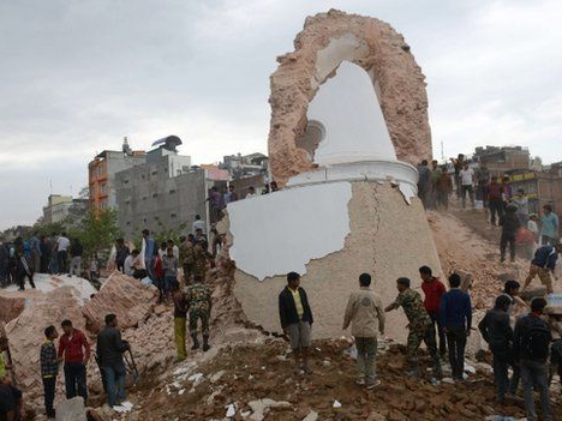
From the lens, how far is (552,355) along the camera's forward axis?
6943 millimetres

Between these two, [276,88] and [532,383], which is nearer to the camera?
[532,383]

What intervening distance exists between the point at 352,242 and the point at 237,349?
8.34 feet

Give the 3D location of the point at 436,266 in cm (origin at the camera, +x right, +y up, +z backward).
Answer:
(281, -102, -1104)

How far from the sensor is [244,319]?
1092 centimetres

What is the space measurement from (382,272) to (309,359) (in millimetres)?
2139

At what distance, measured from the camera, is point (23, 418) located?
9352mm

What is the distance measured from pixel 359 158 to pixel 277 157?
6.12ft

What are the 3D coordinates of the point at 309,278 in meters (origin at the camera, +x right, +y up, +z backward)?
(0.46, -1.12, -9.97)

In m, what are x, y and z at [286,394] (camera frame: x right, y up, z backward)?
(0.07, -2.39, -7.93)

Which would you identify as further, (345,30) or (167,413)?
(345,30)

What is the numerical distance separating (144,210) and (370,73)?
126 feet

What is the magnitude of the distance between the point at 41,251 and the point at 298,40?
9709mm

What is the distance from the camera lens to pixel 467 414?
729cm

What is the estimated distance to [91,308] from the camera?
46.3ft

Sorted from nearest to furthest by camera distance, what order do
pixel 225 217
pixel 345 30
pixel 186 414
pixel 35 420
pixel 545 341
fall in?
pixel 545 341 → pixel 186 414 → pixel 35 420 → pixel 225 217 → pixel 345 30

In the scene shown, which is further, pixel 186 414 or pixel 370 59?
pixel 370 59

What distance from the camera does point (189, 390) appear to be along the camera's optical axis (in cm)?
888

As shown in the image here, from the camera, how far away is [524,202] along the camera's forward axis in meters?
14.9

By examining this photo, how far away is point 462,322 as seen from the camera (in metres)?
7.87

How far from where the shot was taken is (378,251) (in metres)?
10.1

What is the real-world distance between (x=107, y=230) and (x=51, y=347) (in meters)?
29.5

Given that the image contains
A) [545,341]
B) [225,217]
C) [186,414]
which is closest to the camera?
[545,341]
